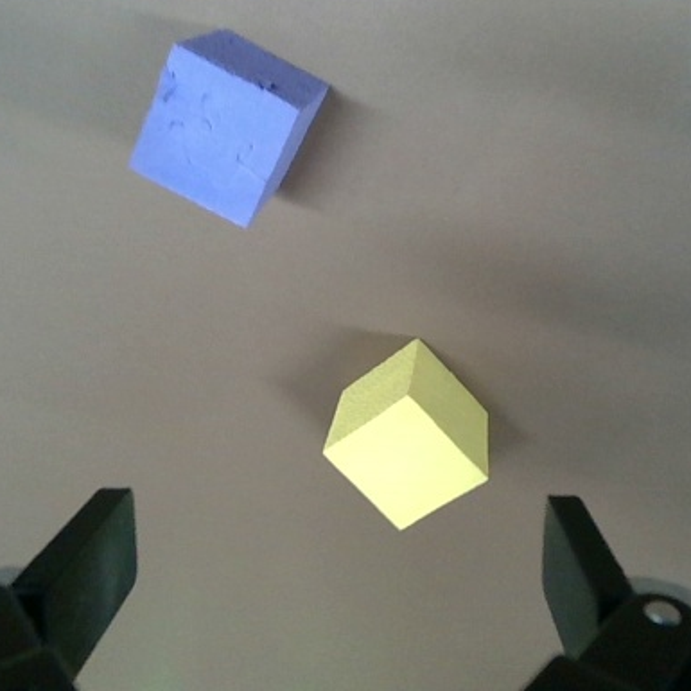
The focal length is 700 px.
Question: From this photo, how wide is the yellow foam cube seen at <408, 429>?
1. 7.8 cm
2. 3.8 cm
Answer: 1.

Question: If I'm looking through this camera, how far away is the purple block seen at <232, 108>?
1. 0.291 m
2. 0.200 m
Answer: 1.

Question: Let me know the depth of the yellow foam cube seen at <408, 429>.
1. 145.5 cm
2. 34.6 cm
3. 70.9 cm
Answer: 2.

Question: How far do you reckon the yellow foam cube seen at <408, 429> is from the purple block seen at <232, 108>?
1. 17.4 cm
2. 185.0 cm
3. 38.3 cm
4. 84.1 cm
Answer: 1.

